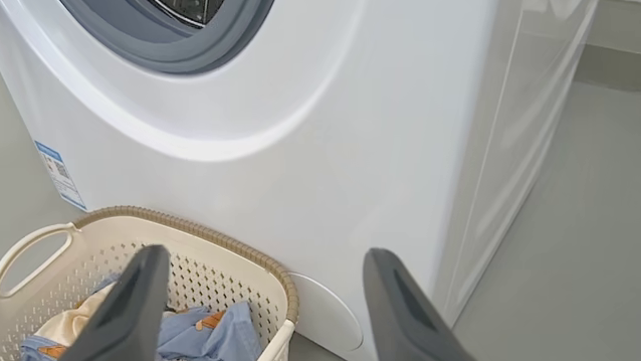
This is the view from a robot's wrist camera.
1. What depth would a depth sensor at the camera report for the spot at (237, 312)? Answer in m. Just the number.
0.483
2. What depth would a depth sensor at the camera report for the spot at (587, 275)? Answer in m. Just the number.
0.633
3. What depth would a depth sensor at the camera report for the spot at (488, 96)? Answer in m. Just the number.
0.297
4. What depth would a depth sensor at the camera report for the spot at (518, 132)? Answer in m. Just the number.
0.440
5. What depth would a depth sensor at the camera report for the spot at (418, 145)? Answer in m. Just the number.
0.314
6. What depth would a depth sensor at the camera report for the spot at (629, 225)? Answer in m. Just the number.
0.697
